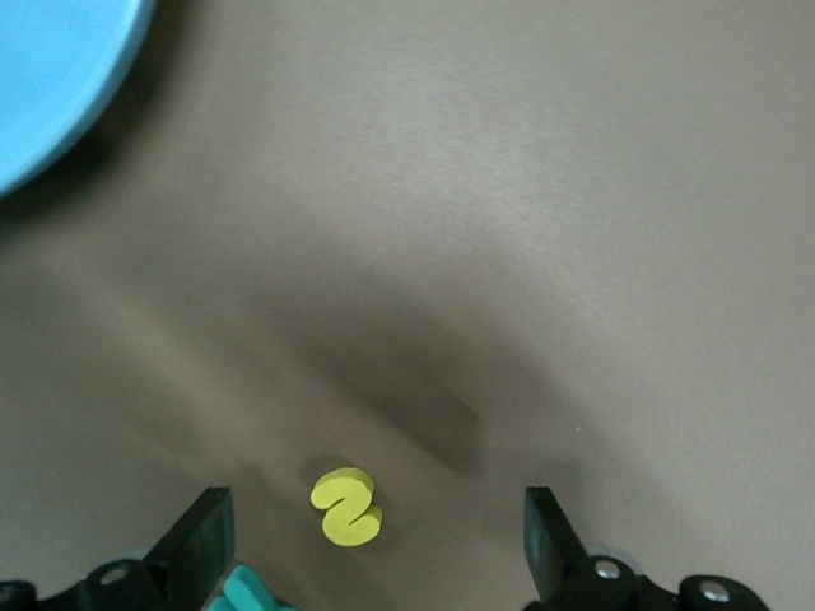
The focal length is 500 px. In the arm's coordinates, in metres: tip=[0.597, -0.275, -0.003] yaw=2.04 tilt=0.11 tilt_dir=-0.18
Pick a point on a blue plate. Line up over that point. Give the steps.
Blue plate: at (66, 50)
Going straight down, the gripper lands at: (382, 490)
Error right in the picture ≈ -0.086 m
Error up in the picture ≈ 0.141 m
Picture right, in the arm's axes = (cos(yaw), sin(yaw)) = (cos(2.04), sin(2.04)) = (-0.452, 0.892)
Picture up, in the arm's axes = (-sin(yaw), cos(yaw)) = (-0.892, -0.452)
Move = error right · picture right + error up · picture up = -0.086 · (-0.452, 0.892) + 0.141 · (-0.892, -0.452) = (-0.087, -0.140) m
Goal = tip + move = (0.597, -0.275) + (-0.087, -0.140) = (0.510, -0.415) m
Distance to move = √((-0.087)² + (-0.140)²) = 0.165 m
Already lined up (within 0.02 m)? 0.165 ≥ 0.02, so no
